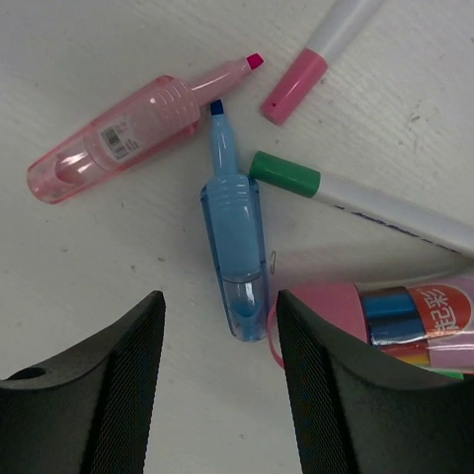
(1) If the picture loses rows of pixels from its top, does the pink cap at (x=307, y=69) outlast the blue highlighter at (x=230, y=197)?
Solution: no
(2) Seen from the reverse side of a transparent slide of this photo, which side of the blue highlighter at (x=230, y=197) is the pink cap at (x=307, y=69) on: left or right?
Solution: left
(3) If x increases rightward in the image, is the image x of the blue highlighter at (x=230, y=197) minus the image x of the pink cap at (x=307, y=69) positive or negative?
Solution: negative
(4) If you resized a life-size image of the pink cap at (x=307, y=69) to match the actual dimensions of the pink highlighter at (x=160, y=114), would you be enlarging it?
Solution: yes
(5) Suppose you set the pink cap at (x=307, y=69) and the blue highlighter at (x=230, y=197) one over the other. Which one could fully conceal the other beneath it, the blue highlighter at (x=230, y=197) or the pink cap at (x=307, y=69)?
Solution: the blue highlighter
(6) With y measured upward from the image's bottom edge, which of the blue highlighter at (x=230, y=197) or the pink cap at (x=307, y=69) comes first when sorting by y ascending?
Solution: the blue highlighter
